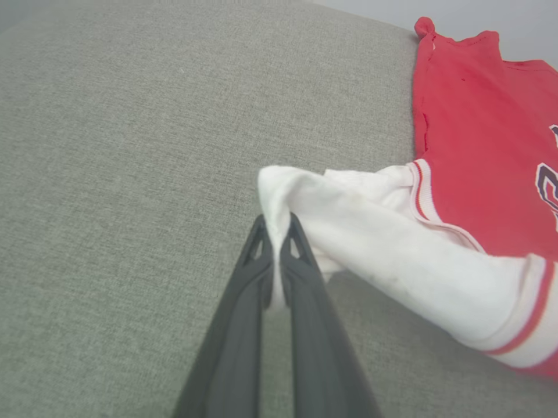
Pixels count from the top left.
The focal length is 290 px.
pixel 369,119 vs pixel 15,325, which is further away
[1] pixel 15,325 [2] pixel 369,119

[2] pixel 369,119

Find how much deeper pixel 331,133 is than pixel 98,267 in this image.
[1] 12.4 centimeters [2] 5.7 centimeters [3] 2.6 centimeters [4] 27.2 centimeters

[2] 5.7 centimeters

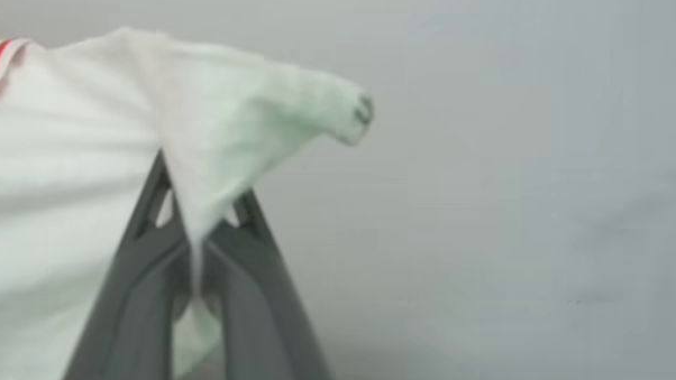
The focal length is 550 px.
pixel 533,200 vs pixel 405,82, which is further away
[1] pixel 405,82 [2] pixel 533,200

[2] pixel 533,200

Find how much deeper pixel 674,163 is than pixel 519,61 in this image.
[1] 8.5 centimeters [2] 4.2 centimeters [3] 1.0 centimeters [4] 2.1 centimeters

[1] 8.5 centimeters

